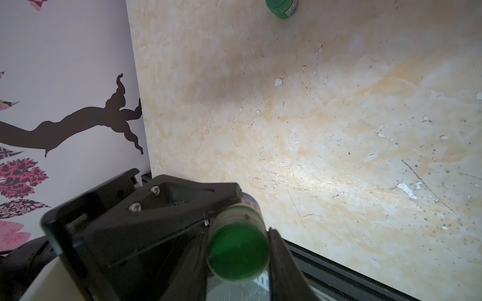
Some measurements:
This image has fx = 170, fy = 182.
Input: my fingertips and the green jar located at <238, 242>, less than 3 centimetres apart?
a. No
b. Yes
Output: b
